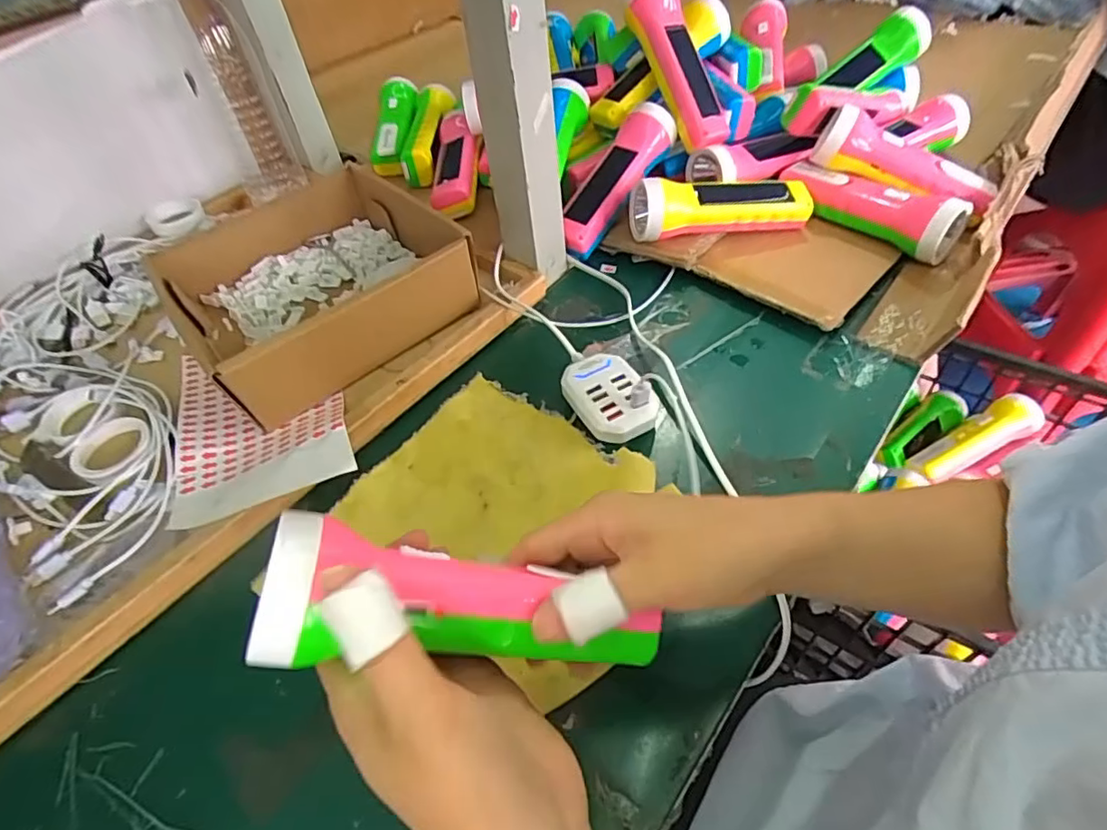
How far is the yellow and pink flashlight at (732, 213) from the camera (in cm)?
53.1
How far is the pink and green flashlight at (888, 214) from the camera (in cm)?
52.5
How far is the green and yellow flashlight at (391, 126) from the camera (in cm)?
70.6
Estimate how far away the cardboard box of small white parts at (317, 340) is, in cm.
49.0
